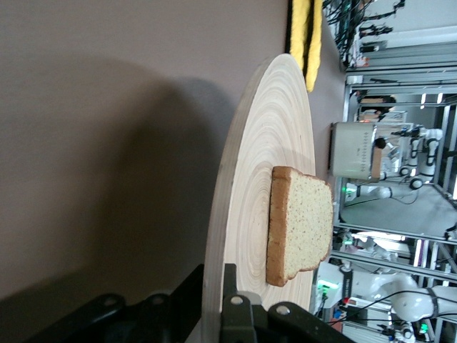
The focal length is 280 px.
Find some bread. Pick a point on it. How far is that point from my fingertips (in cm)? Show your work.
Where the fingertips would meet: pixel (213, 279), depth ≈ 16.4 cm
Bread: pixel (300, 230), depth ≈ 27.3 cm
Ahead = object depth - fingertip depth = 27.3 - 16.4 = 10.9 cm
Right of the fingertips ≈ 8.0 cm
Down from the fingertips ≈ -0.7 cm
Straight-line distance = √(ahead² + right² + down²) = √(10.9² + 8.0² + (-0.7)²) = 13.5 cm
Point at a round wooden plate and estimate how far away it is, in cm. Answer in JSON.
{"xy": [270, 133], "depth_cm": 23.9}
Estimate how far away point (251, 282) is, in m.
0.22
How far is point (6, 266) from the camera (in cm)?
12.3
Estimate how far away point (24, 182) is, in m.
0.13
